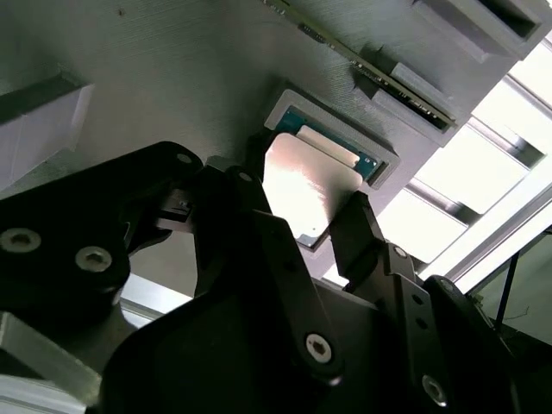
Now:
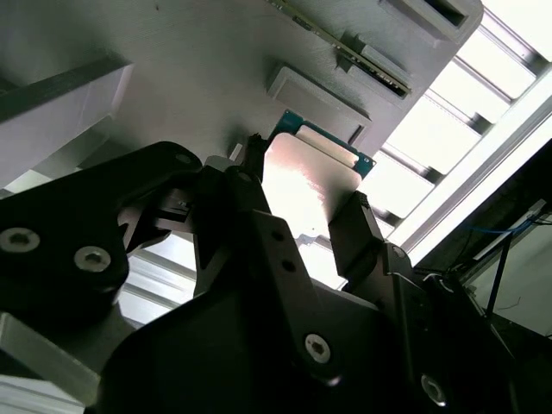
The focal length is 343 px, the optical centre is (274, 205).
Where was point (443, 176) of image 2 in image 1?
[479, 216]
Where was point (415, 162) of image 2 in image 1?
[442, 196]
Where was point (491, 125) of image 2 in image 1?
[542, 156]
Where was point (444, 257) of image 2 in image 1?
hidden
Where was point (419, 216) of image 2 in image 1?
[447, 260]
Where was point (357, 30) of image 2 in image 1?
[382, 41]
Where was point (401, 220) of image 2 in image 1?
[425, 264]
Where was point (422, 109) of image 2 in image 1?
[458, 137]
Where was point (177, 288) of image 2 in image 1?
hidden
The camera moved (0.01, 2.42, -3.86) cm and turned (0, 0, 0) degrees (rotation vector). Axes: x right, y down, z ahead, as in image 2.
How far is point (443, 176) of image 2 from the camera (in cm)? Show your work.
Match in image 1: (479, 216)
Lens distortion: small
Corrected for the turn = (479, 216) rotated by (0, 0, 0) degrees = (479, 216)
Parallax in y = 216 - 176 = 40 px
Pixels from centre = 216 - 205 = 11 px
Depth = (focal length · move down - pixels from centre · move ahead) / parallax = (343 · 2.42 - 11 · (-3.86)) / 40 = (830.06 - (-42.46)) / 40 = 872.52 / 40 = 21.8 cm
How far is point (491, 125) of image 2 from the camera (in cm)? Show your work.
Match in image 1: (542, 156)
Lens distortion: small
Corrected for the turn = (542, 156) rotated by (0, 0, 0) degrees = (542, 156)
Parallax in x = 542 - 491 = 51 px
Pixels from centre = 542 - 274 = 268 px
Depth = (focal length · move right - pixels from centre · move ahead) / parallax = (343 · 0.01 - 268 · (-3.86)) / 51 = (3.43 - (-1034.48)) / 51 = 1037.91 / 51 = 20.4 cm
